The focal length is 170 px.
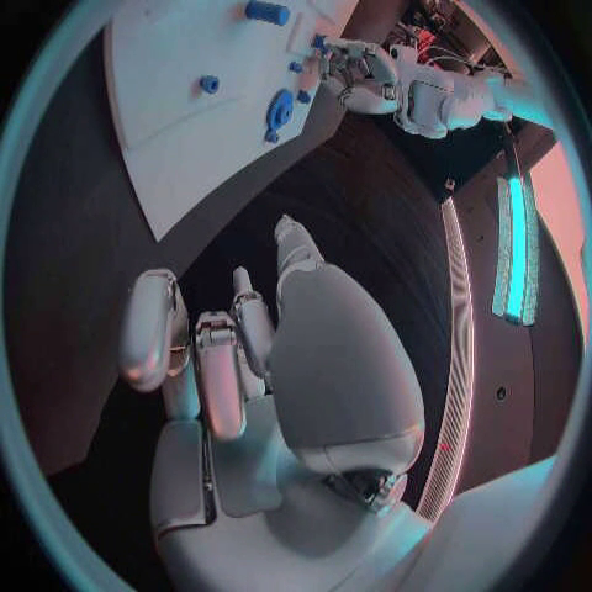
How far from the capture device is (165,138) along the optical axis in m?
0.102

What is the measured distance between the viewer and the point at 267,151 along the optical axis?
0.939 ft

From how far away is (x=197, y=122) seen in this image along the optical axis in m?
0.122

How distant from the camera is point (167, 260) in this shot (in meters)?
0.217

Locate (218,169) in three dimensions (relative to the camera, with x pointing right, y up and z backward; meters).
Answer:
(-0.106, 0.147, -0.205)

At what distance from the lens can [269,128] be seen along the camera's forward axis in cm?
23.6

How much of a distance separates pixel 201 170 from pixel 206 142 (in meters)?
0.033

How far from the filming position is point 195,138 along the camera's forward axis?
134 millimetres

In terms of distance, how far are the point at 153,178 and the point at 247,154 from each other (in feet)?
0.561

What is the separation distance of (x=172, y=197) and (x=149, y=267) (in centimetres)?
8.9

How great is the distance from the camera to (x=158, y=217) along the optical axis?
15.3 centimetres

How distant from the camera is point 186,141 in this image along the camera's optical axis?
0.126m

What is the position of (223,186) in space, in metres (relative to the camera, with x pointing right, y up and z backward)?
(-0.114, 0.147, -0.247)

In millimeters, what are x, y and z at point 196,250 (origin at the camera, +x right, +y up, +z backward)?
(-181, 68, -286)

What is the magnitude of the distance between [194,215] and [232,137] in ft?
0.359

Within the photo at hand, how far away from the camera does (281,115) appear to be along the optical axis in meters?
0.213
